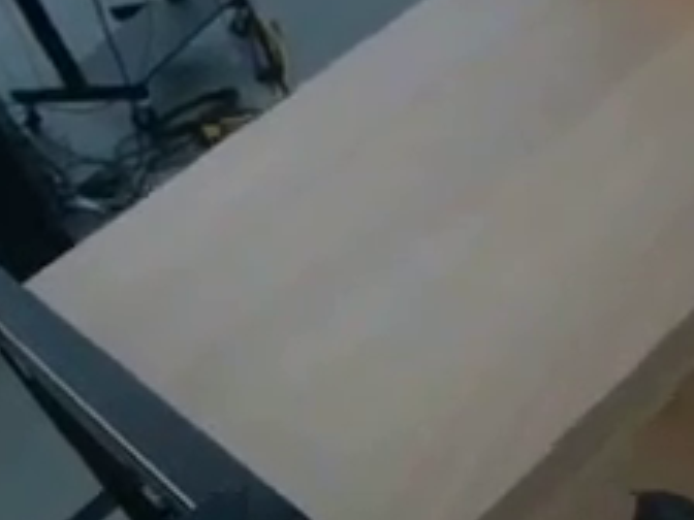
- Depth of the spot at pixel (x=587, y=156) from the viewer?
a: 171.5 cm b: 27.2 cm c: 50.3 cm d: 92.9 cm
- b
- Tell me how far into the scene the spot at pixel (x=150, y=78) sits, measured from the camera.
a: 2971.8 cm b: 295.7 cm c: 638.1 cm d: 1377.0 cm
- b
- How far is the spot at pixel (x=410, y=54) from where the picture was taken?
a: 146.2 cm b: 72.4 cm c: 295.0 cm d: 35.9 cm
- d
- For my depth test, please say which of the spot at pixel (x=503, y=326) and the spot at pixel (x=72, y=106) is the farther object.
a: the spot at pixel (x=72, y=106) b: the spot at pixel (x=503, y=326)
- a
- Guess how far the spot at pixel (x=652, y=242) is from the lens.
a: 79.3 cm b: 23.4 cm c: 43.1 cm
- b
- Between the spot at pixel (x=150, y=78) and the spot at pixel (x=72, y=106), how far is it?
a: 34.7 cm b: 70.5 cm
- a
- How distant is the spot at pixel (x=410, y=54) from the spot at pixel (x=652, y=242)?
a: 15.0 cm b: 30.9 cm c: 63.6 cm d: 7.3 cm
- a
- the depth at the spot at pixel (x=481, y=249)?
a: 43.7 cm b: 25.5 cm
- b
